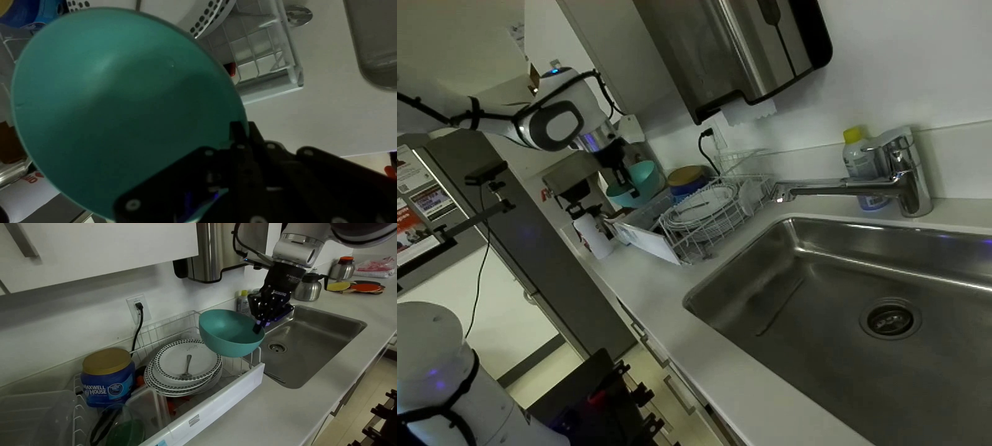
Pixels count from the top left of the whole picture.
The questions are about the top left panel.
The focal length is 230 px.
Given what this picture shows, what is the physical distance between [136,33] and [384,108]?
0.397 meters

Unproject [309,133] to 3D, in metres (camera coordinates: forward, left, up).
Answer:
(0.422, -0.203, -0.041)

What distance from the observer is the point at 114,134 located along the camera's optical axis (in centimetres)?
22.2

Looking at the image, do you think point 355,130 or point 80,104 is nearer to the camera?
point 80,104

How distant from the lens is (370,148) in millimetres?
392

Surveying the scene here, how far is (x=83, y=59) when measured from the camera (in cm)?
18.6

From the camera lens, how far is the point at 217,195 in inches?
4.85

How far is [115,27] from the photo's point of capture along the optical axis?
0.162 m

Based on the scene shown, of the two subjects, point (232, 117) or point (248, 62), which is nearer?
point (232, 117)

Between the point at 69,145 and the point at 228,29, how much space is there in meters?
0.317

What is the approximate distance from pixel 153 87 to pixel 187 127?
0.049 metres

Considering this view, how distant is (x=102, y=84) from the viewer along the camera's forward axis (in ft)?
0.681

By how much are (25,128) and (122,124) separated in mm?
75

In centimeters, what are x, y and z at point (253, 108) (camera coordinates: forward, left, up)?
(44.4, -10.3, 0.7)

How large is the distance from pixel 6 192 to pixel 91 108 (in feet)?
1.680

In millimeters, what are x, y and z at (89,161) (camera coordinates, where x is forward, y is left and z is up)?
(211, 103, -46)

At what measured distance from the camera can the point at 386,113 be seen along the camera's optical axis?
0.365 m

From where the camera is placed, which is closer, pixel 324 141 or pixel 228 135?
pixel 228 135

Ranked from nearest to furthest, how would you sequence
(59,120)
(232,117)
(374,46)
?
1. (232,117)
2. (59,120)
3. (374,46)

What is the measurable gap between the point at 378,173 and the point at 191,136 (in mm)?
142

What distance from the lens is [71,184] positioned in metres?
0.198

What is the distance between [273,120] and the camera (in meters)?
0.438

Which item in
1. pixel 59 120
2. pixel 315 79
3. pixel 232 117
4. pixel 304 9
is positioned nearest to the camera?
pixel 232 117
